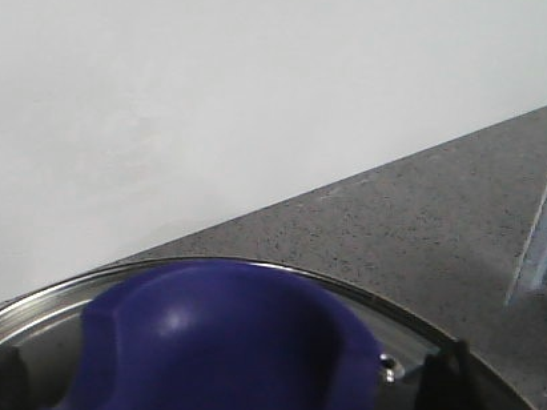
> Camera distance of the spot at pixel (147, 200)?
16.6 inches.
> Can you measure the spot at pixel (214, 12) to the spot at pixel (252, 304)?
11.1 inches.
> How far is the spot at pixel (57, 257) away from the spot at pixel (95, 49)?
5.3 inches.
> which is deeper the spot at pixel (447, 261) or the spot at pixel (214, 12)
The spot at pixel (447, 261).
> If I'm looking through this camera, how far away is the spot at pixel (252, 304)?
5.2 inches.
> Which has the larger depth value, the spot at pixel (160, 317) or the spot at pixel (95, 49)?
The spot at pixel (95, 49).
